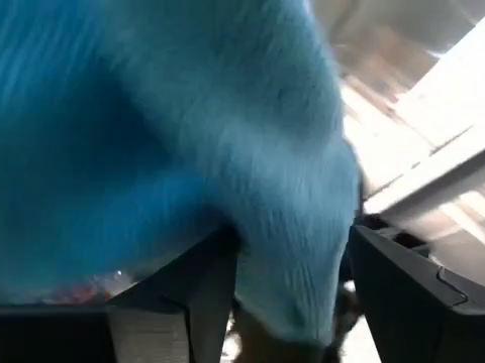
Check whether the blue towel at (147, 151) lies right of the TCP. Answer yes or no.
No.

